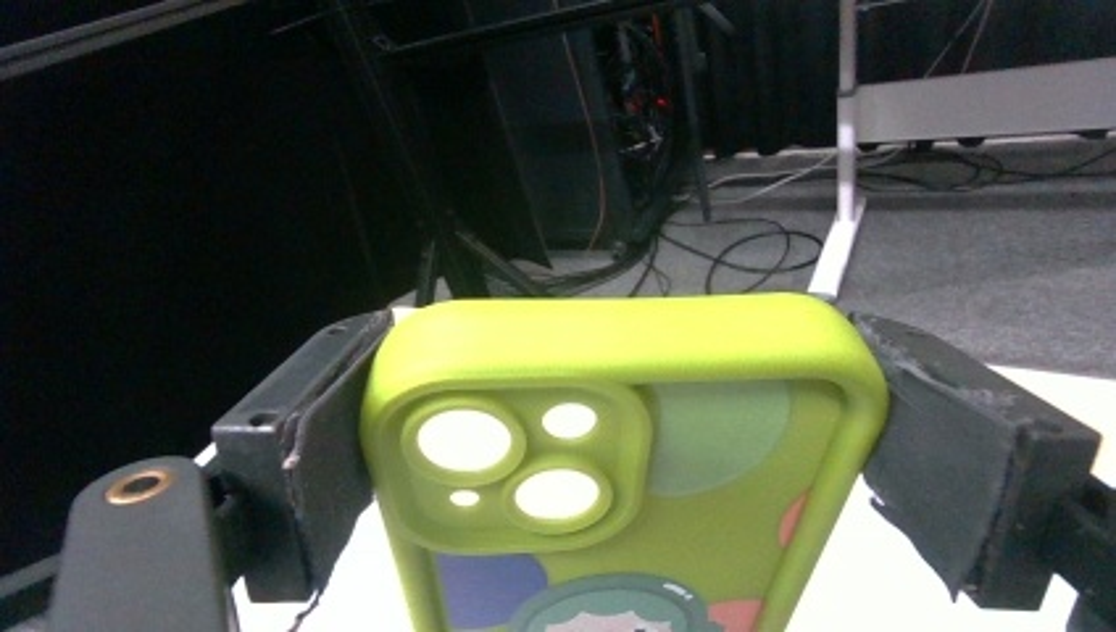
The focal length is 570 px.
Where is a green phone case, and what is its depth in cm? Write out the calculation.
Location: (617, 443)
Edges: (372, 463), (862, 463)
Span in the image = 862 - 372 = 490 px
Physical span: about 7.0 cm
Depth = focal length * physical span / span in the image = 570 * 7.0 / 490 = 8.1 cm
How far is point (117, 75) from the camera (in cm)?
97.1
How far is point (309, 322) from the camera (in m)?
1.347
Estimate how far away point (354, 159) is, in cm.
142.3
